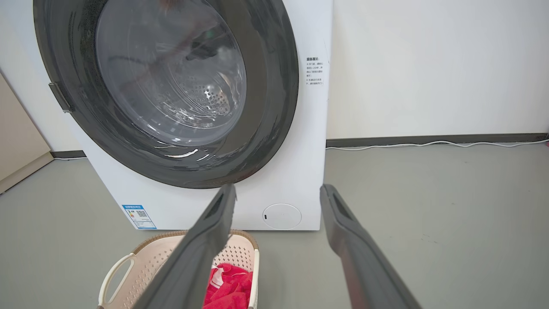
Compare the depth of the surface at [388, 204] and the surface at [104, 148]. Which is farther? the surface at [388, 204]
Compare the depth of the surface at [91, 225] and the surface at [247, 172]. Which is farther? the surface at [91, 225]
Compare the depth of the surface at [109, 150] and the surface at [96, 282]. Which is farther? the surface at [96, 282]
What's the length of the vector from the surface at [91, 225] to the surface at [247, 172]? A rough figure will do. approx. 74 centimetres
